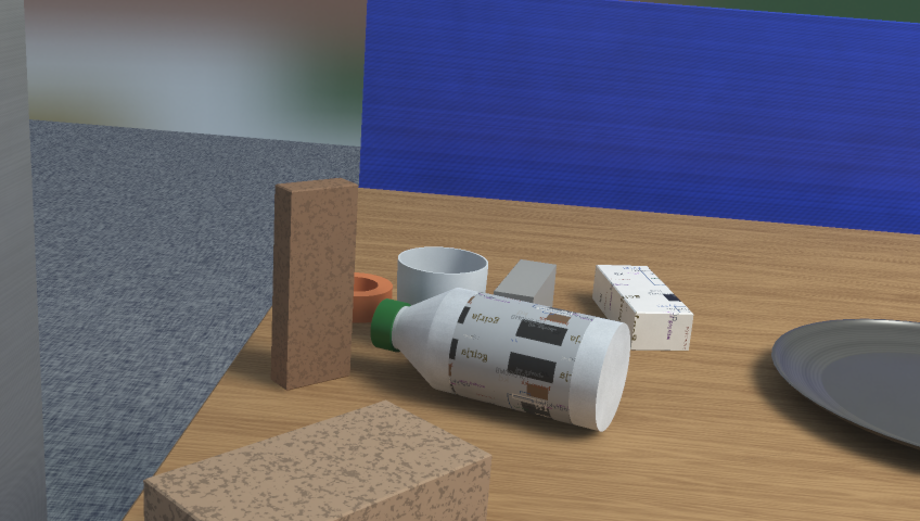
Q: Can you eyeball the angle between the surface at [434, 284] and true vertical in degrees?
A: ~1°
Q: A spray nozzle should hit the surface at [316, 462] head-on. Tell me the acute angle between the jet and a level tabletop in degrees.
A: ~90°
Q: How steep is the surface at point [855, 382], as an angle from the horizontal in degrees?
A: ~0°
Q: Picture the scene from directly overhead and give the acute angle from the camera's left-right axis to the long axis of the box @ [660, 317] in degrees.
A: ~82°
